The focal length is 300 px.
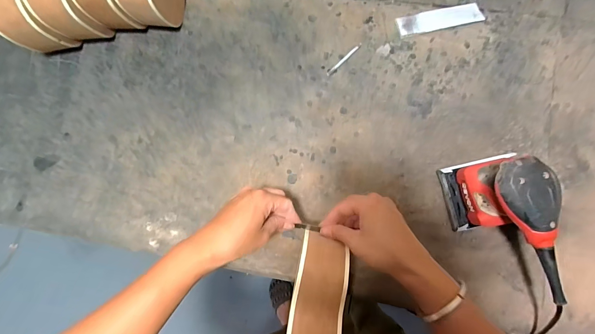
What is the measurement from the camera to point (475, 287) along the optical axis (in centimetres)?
47.6

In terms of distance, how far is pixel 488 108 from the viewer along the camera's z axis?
0.517 m

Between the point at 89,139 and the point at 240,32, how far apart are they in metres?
0.333

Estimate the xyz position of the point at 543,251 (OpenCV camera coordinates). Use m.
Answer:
(0.314, 0.108, 0.377)

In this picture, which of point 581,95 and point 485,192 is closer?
point 485,192

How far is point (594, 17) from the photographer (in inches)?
20.87

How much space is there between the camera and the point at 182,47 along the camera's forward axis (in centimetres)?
54.6

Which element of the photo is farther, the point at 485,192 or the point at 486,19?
the point at 486,19

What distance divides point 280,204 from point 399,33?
38.9 centimetres

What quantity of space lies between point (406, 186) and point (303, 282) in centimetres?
25.8

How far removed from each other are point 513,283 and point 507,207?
17.3 centimetres

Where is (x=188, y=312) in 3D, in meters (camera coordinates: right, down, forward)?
(-0.449, 0.600, 1.220)

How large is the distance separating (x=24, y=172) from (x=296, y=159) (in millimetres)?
475

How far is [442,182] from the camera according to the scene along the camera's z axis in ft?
1.634

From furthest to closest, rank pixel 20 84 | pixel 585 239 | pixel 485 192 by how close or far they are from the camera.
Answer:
pixel 20 84
pixel 585 239
pixel 485 192

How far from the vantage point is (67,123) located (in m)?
0.532

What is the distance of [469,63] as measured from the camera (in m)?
0.530

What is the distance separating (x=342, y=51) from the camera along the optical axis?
1.773 ft

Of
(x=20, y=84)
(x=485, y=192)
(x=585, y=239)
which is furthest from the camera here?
(x=20, y=84)

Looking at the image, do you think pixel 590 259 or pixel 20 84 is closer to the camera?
pixel 590 259

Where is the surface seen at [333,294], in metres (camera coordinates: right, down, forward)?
(0.044, 0.157, 0.362)

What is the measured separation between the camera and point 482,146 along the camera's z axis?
20.11 inches

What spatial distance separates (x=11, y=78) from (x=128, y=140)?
0.253 metres
